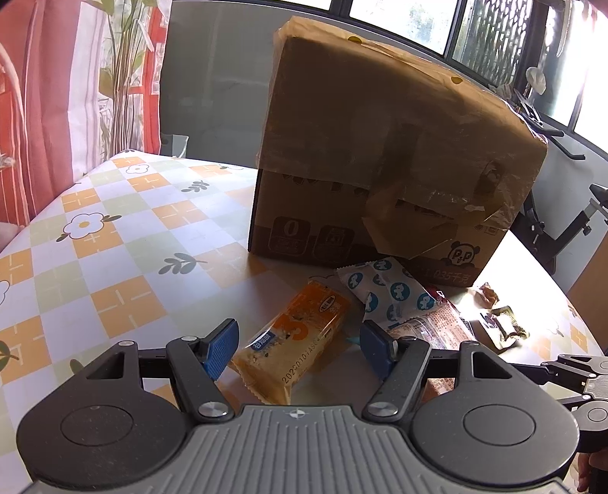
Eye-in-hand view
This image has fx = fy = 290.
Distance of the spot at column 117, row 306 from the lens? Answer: roughly 20.1 cm
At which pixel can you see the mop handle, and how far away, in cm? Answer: mop handle not visible
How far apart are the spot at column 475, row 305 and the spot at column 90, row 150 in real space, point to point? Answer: roughly 67.2 cm
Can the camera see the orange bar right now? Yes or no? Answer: yes
